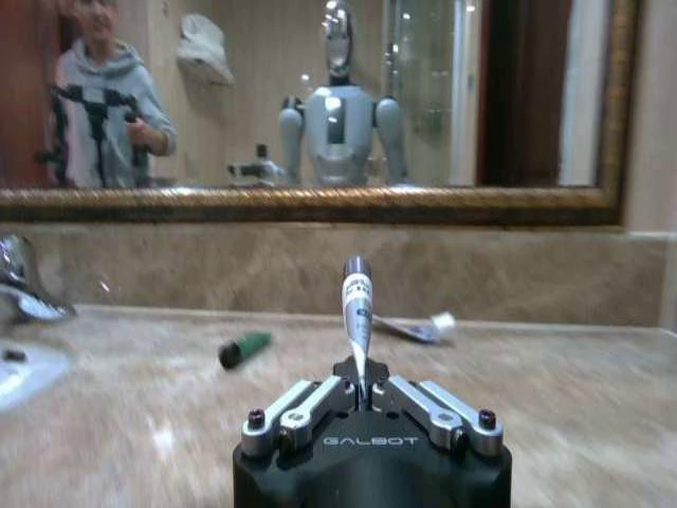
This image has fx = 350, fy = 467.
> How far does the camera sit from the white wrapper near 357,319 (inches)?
Looks like 9.2in.
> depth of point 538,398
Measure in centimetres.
Point 538,398 sits about 38.8cm away.
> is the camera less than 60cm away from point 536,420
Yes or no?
yes
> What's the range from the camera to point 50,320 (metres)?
Around 0.616m.
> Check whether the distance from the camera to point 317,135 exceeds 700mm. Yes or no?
yes
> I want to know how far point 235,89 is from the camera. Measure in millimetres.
2442mm.
